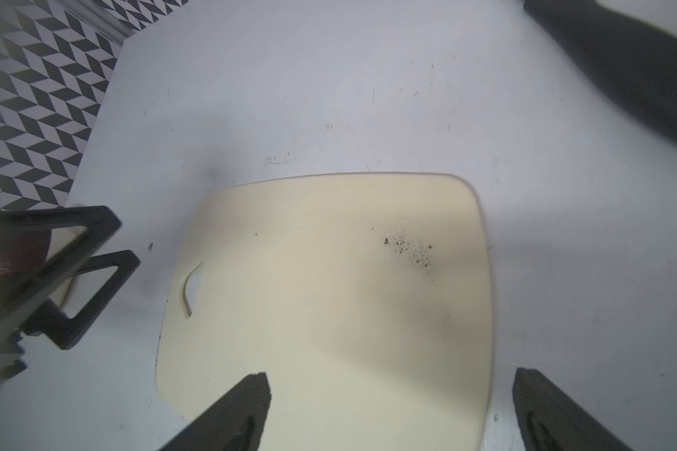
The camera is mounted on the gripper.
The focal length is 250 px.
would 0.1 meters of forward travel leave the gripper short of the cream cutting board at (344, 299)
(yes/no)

No.

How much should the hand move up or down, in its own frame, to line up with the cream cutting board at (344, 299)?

Down by 0.024 meters.

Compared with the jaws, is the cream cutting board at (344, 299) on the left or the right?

Left.

